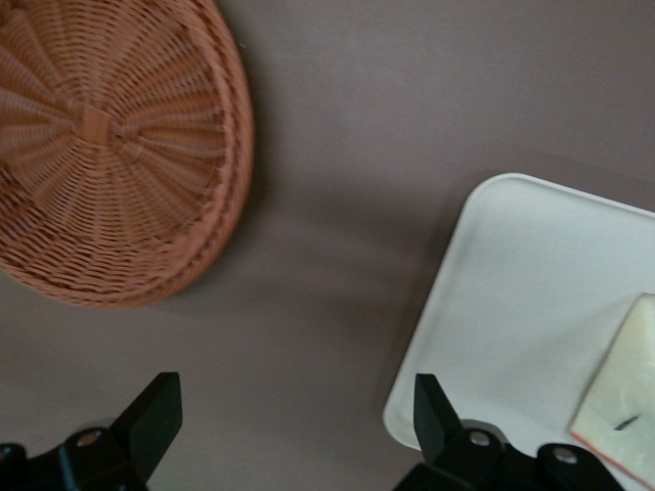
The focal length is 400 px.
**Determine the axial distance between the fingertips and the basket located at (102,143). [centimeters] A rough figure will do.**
approximately 19 centimeters

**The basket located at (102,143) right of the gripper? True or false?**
false

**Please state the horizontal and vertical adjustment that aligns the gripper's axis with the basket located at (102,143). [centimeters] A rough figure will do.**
18 centimeters to the left; 11 centimeters up

